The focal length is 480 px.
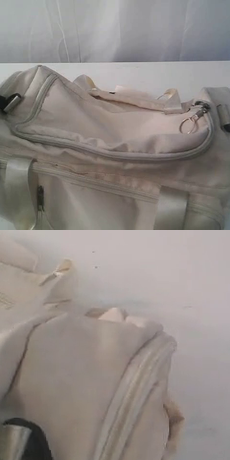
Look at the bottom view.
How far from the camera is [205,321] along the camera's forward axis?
513 mm

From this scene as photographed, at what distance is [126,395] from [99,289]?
33.6 centimetres

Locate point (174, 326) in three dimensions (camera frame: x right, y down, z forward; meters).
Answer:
(0.062, -0.019, 0.507)

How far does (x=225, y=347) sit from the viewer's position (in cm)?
49.4

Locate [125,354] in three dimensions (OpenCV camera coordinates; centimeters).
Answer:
(0.5, 0.4, 21.6)

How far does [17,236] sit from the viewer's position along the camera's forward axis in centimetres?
57.5

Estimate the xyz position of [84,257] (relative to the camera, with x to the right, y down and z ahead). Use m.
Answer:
(-0.035, -0.100, 0.561)

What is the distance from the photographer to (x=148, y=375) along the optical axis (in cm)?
21.5

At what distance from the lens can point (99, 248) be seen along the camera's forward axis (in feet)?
1.873

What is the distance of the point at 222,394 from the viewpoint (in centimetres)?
46.0

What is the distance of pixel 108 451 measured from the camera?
0.653 ft

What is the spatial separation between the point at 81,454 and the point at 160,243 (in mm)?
427

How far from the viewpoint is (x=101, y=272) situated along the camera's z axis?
1.796 feet

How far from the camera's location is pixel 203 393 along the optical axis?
460 mm
